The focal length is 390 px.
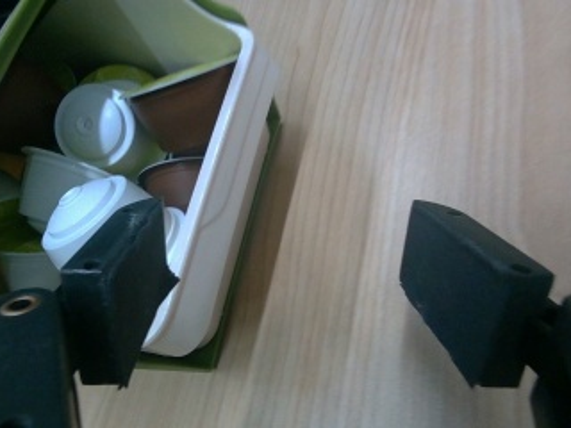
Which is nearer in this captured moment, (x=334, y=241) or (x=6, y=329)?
(x=6, y=329)

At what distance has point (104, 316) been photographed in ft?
0.214

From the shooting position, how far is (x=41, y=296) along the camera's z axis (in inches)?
2.53

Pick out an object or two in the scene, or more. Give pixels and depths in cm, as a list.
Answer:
- capsules [95, 125]: 16.1 cm

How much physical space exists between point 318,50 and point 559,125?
0.138 meters

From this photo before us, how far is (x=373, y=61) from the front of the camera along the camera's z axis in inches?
7.80

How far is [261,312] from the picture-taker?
175 millimetres

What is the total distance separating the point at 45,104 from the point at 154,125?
0.053 meters

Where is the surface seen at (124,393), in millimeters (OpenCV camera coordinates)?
(-92, 102, 212)

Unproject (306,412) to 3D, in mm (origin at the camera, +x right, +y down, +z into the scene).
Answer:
(7, 73, 143)

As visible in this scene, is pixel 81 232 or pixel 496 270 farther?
pixel 81 232

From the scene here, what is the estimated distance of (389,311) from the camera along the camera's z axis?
14.0cm

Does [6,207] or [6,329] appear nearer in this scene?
[6,329]

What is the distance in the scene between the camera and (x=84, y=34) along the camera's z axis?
6.99 inches

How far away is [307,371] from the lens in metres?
0.150

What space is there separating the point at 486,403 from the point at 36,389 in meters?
0.112

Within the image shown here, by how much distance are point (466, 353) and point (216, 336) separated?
4.83 inches

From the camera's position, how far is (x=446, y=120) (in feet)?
0.520
